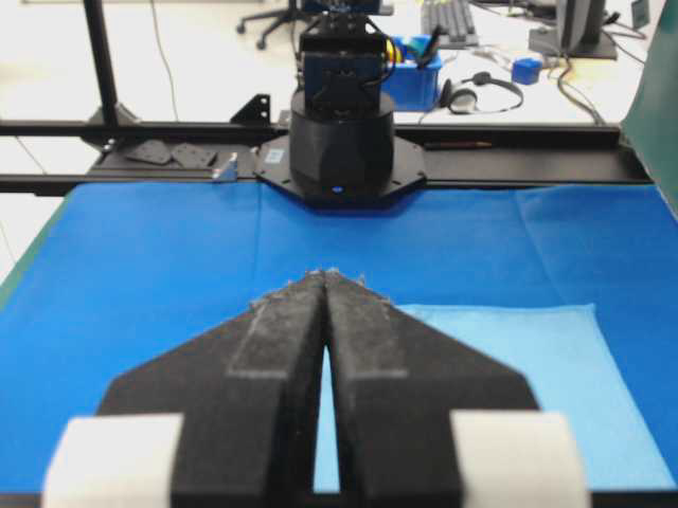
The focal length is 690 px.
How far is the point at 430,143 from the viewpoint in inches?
35.49

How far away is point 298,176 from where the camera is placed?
2.531 feet

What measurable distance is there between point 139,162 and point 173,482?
81.3cm

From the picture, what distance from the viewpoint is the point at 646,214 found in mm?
757

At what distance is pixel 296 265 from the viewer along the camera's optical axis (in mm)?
662

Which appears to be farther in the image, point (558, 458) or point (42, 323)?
point (42, 323)

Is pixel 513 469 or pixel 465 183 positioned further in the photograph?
pixel 465 183

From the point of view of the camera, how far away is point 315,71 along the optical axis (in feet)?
2.21

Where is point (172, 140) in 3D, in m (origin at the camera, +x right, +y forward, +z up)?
(-0.213, 0.903, 0.162)

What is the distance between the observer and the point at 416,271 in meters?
0.66

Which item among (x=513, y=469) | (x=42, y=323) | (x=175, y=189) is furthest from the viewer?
(x=175, y=189)

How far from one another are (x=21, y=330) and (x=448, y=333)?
1.806 feet

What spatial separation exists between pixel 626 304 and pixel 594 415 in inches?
23.03

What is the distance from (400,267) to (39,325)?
328 mm

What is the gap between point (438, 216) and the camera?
0.75 meters

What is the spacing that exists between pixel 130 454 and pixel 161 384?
0.01 m

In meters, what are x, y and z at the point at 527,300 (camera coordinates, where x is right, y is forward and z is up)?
(0.173, 0.621, -0.033)

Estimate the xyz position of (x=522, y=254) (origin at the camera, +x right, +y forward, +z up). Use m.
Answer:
(0.187, 0.685, 0.009)

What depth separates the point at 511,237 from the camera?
71.2 centimetres

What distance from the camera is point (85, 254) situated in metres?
0.68

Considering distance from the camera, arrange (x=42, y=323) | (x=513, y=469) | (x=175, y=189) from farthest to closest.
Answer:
(x=175, y=189) → (x=42, y=323) → (x=513, y=469)

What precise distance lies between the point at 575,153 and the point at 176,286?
542mm
